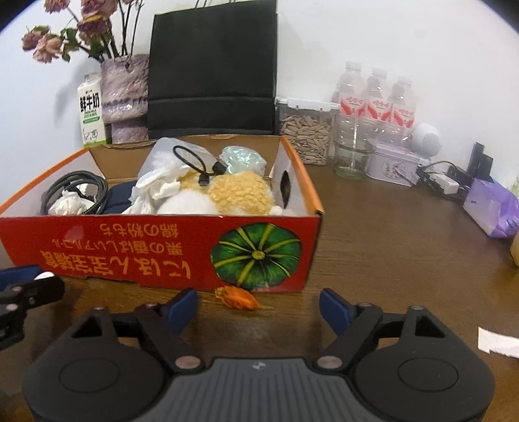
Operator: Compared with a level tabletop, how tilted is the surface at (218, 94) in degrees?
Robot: 85°.
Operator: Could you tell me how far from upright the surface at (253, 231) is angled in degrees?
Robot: 1°.
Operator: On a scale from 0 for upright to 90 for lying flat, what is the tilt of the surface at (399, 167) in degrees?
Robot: 6°.
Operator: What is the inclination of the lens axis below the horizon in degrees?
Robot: 30°.
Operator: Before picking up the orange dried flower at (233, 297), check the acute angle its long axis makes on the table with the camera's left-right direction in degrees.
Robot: 19°.
